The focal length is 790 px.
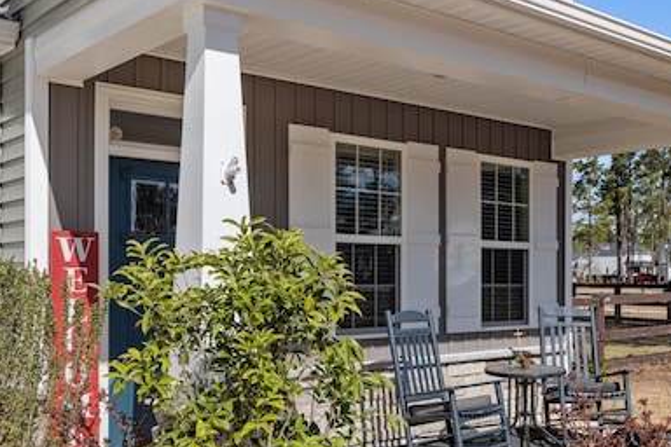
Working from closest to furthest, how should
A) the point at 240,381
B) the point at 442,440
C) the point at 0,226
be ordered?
the point at 240,381, the point at 0,226, the point at 442,440

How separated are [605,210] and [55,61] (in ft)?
89.1

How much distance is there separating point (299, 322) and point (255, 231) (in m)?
0.40

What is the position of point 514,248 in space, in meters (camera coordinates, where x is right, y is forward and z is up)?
(1.65, 7.17, -0.23)

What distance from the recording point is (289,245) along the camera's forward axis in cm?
261

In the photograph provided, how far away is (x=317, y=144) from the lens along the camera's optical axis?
18.8ft

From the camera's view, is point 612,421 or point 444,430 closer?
point 612,421

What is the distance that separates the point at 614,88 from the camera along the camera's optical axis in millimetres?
5154

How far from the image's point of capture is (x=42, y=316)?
11.2 feet

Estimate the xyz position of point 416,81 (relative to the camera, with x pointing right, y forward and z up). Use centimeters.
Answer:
(59, 575, 102)

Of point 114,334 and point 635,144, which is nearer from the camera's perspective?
point 114,334

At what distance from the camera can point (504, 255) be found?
280 inches

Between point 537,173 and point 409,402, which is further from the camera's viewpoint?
point 537,173

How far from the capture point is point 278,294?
247 centimetres

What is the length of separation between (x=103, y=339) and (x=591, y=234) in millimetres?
29772

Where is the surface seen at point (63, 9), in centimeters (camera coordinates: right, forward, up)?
(-139, 423, 109)

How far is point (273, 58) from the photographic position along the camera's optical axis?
17.0 feet

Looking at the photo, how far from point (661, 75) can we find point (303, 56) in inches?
96.6

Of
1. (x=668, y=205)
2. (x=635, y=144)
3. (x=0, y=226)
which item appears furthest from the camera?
(x=668, y=205)

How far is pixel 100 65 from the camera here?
430 cm

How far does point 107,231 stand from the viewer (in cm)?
477

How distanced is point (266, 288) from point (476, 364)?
14.8ft

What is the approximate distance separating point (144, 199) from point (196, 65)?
194 cm
